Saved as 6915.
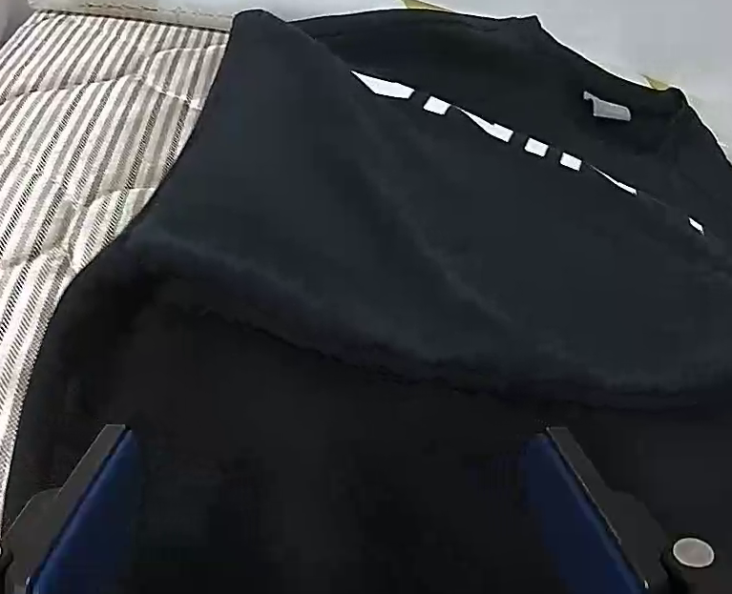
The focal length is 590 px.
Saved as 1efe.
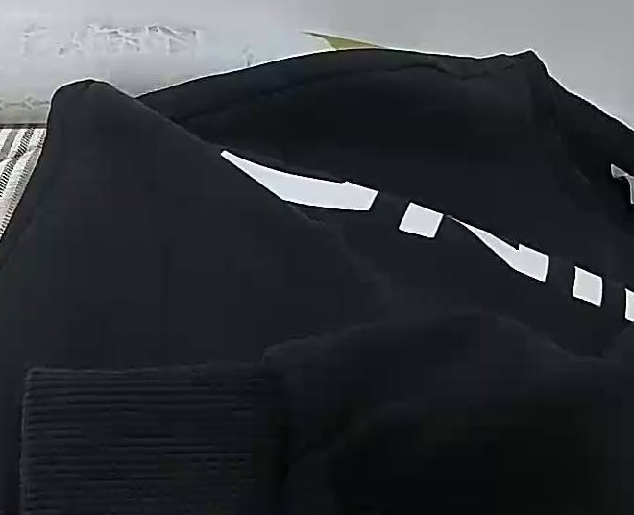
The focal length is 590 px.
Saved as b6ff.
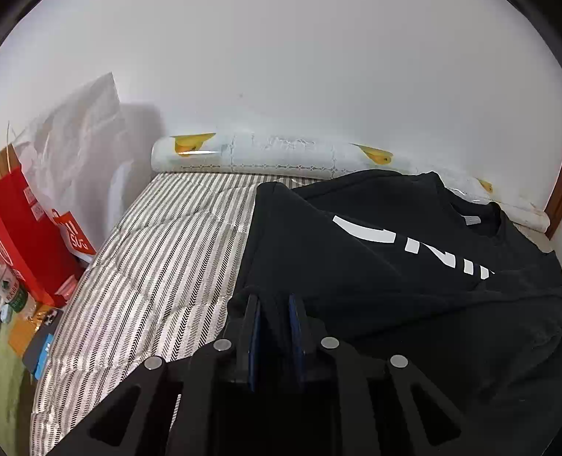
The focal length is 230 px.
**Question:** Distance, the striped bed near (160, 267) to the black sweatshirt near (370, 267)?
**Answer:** 16.2 cm

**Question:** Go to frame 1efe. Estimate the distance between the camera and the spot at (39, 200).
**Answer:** 17.4 cm

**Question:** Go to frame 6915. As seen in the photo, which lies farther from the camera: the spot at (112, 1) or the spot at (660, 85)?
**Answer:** the spot at (660, 85)

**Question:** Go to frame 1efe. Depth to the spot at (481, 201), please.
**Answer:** 24.0 cm

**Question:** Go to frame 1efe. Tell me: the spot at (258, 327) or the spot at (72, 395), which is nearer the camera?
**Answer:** the spot at (72, 395)

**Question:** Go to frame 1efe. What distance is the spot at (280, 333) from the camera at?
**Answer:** 15.0 cm

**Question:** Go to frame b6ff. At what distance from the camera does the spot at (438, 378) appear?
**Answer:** 9.5 cm

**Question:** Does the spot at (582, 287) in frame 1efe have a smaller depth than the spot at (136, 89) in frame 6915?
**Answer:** yes

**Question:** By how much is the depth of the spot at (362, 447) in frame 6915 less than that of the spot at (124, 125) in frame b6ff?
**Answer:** 5.3 cm

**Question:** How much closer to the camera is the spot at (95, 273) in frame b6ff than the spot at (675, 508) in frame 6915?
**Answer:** 6.1 cm

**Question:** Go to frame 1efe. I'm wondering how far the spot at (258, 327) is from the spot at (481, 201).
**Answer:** 12.9 cm

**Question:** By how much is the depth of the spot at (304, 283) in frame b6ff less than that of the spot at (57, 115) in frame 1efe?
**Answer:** 7.2 cm

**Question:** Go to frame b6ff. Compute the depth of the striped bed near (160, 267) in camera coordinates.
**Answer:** 16.6 cm

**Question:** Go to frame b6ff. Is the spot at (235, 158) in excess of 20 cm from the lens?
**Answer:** yes

